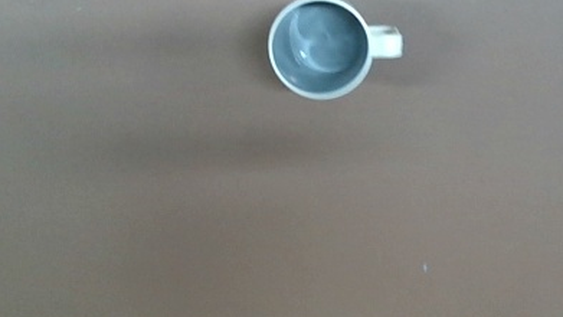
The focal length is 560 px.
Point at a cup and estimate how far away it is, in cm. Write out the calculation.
Location: (320, 48)
Edge pixels: (272, 23), (367, 71)
Size in the image = √((367 − 272)² + (71 − 23)²) = 106 px
True size ≈ 9.6 cm
Depth = focal length × true size ÷ size in the image = 560 × 9.6 ÷ 106 = 50.7 cm
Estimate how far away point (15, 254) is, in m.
0.615
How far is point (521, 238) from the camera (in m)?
0.589
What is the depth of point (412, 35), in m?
0.533
